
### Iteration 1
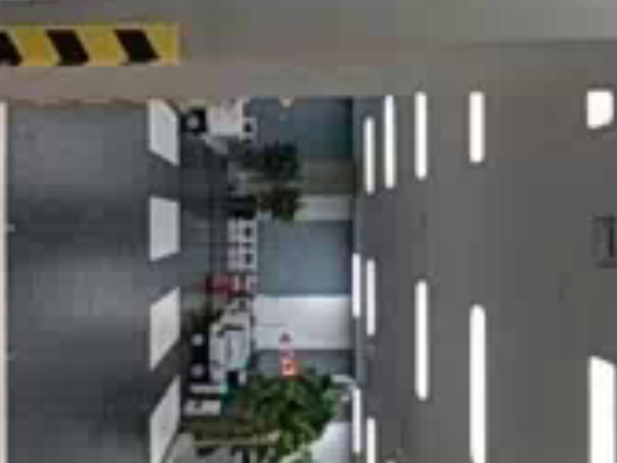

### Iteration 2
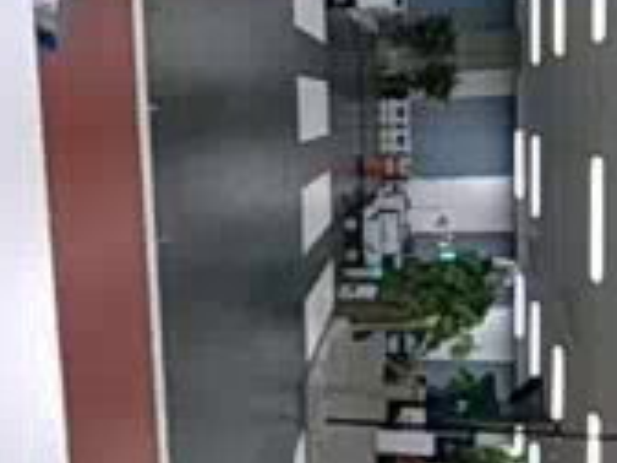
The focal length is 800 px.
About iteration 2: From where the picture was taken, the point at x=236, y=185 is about 4.34 m away.
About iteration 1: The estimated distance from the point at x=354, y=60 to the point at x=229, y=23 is 0.38 m.

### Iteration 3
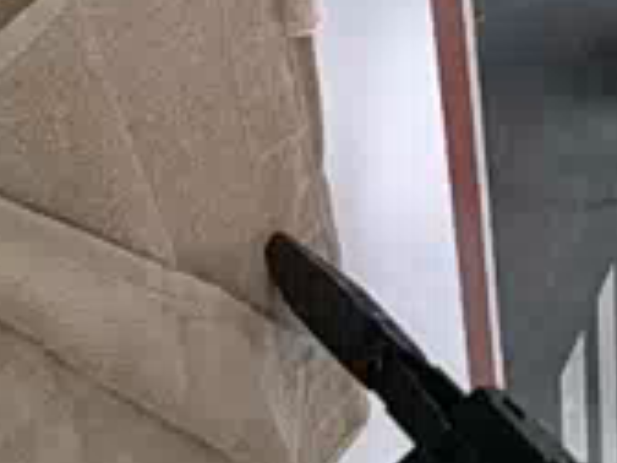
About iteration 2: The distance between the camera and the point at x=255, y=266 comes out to 4.81 m.
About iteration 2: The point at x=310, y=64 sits 7.15 m from the camera.
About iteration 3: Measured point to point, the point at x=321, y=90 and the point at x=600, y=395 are 5.42 m apart.
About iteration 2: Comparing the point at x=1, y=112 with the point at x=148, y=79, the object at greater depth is the point at x=148, y=79.
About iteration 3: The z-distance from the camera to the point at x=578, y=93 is 4.61 m.
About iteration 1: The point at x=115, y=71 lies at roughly 2.22 m from the camera.
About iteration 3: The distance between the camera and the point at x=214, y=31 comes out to 0.38 m.
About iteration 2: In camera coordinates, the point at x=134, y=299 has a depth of 2.81 m.
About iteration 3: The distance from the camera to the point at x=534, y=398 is 4.15 m.
